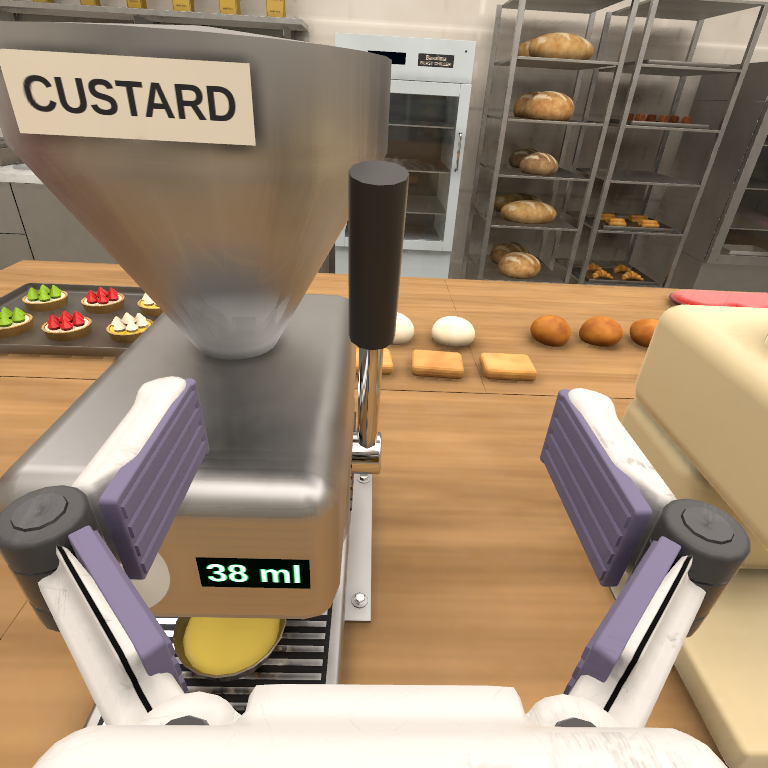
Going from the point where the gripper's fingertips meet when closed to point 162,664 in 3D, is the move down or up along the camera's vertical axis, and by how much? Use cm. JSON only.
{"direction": "down", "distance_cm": 3.1}

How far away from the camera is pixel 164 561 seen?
25.8 cm

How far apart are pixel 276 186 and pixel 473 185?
2.998 meters

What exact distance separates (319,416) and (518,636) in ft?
0.969

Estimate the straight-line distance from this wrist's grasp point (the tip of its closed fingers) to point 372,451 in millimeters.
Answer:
203

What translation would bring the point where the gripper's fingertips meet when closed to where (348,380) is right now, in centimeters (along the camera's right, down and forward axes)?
(-2.5, -1.2, 23.0)

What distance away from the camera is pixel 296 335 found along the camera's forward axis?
397 millimetres

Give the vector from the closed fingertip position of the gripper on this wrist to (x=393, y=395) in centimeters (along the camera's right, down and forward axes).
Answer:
(1.7, 0.9, 64.3)

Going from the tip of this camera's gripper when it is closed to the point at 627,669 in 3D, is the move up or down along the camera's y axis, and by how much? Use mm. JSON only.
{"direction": "down", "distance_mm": 32}

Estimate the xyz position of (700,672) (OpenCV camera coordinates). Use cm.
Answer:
(25.3, 23.0, 38.8)

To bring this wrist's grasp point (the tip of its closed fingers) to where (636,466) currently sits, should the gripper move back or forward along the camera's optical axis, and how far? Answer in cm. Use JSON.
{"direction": "back", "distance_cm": 3.2}

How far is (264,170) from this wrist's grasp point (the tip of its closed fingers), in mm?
155

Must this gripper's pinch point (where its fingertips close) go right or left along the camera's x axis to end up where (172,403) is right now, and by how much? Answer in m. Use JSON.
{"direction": "left", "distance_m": 0.049}

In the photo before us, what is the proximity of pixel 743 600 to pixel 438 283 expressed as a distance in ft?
3.142

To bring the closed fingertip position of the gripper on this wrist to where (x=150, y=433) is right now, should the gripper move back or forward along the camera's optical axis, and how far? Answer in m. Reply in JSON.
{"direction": "back", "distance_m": 0.029}

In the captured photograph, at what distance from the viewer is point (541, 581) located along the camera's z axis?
0.489m

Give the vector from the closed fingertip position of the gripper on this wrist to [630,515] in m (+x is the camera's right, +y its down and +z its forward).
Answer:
(0.050, 0.016, -0.040)

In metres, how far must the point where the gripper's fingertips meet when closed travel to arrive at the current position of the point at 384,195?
0.110

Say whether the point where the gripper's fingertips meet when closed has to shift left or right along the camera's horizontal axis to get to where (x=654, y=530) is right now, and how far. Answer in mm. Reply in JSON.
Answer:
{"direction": "right", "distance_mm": 55}

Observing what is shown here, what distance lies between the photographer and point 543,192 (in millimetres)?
3081
